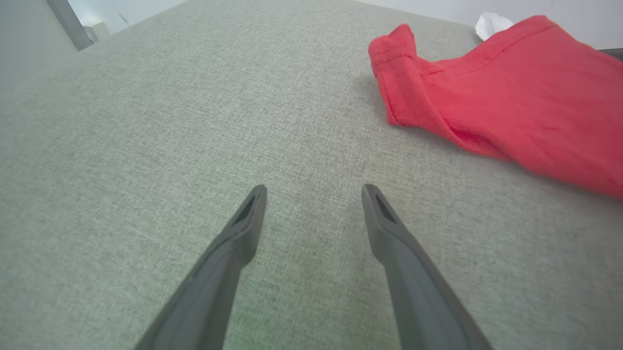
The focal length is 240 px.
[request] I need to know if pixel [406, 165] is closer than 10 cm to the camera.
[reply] no
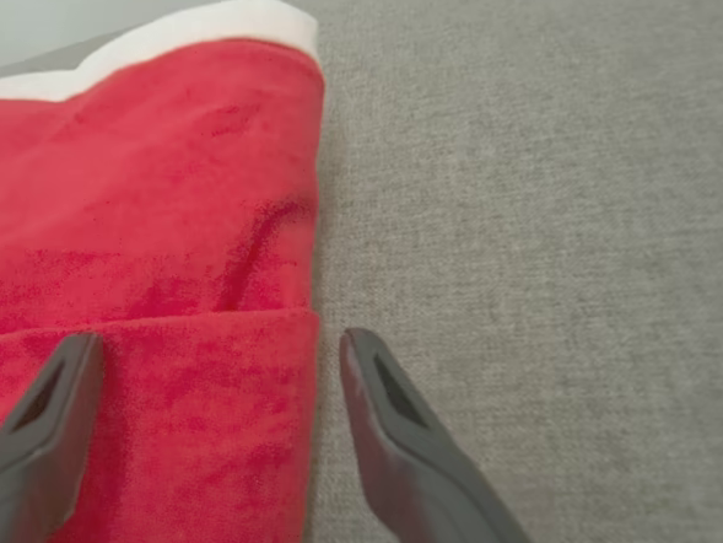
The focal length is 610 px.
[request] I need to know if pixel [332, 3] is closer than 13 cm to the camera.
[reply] no
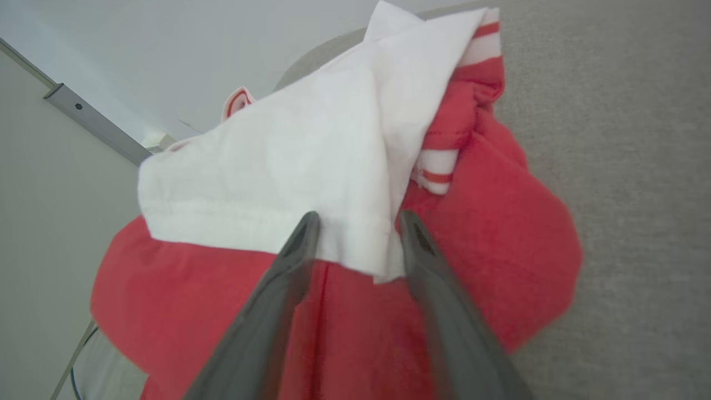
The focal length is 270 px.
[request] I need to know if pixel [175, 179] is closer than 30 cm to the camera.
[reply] yes
